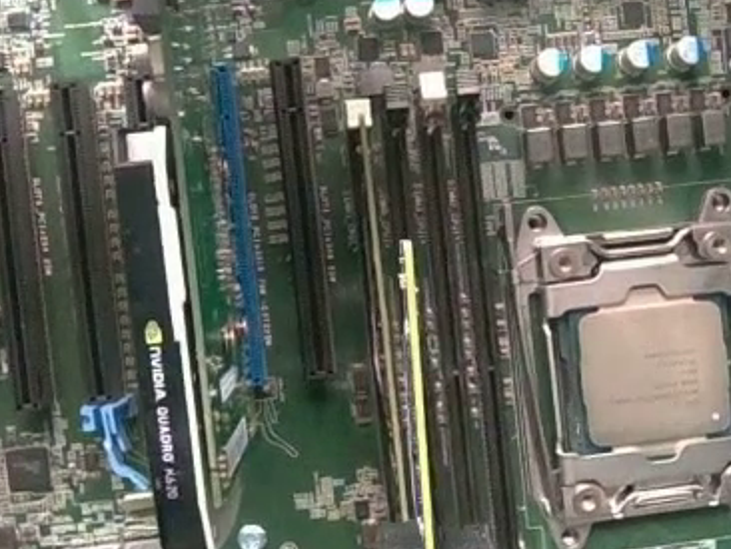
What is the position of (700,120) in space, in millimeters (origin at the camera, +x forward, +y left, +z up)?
(230, -99, 45)

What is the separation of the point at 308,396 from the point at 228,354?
2.11 inches

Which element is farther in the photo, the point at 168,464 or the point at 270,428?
the point at 270,428

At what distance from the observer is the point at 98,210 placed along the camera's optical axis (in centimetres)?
22.6

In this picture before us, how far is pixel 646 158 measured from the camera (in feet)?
0.766

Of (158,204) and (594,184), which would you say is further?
(594,184)

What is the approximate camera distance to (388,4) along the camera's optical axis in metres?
0.222

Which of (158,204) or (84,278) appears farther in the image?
(84,278)

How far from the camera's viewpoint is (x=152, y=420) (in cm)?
16.2

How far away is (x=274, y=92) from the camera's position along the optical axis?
22.0 centimetres

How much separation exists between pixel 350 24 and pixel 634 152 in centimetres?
9.1

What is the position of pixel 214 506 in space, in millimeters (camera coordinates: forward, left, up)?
(167, 31, -48)

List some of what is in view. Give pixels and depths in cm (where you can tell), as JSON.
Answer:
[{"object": "ram", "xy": [422, 426]}, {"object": "socket", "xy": [654, 376], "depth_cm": 22.9}, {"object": "graphics card", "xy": [168, 348], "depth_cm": 16.1}]

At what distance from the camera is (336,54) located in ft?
0.754

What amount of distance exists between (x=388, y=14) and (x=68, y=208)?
0.345 ft

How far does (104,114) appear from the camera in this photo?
0.228m

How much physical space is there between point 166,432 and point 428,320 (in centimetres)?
9.1

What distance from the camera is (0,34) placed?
226mm
